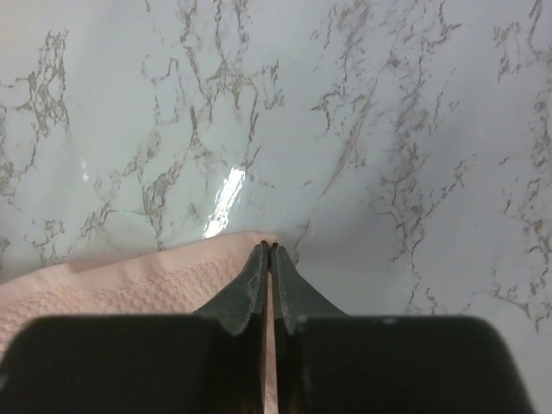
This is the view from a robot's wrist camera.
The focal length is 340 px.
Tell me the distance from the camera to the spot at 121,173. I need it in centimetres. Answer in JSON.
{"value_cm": 16.6}
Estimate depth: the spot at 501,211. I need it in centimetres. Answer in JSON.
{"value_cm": 13.4}
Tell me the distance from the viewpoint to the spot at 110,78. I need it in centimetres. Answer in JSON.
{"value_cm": 16.3}
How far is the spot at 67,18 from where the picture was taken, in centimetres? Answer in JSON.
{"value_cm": 16.4}
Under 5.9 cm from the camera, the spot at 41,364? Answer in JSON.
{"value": true}
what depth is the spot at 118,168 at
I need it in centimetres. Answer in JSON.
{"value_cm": 16.6}
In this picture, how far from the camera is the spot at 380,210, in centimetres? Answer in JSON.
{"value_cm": 14.3}
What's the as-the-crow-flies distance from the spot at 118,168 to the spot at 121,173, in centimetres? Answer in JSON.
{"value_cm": 0.3}
